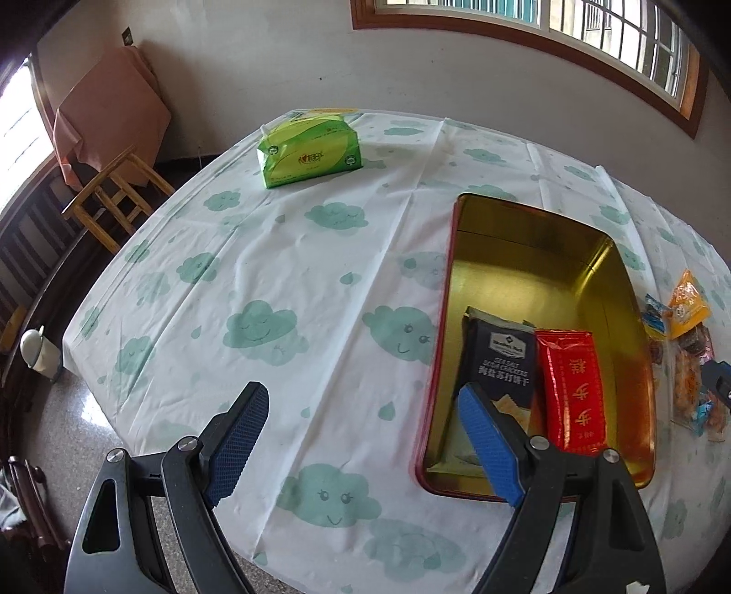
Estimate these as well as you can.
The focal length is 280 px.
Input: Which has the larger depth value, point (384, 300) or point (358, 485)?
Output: point (384, 300)
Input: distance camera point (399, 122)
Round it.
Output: approx. 45 cm
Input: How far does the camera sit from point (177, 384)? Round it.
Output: approx. 20 cm
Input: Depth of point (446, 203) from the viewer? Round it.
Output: approx. 29 cm
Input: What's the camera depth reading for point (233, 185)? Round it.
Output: approx. 36 cm
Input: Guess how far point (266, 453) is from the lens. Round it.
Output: approx. 17 cm
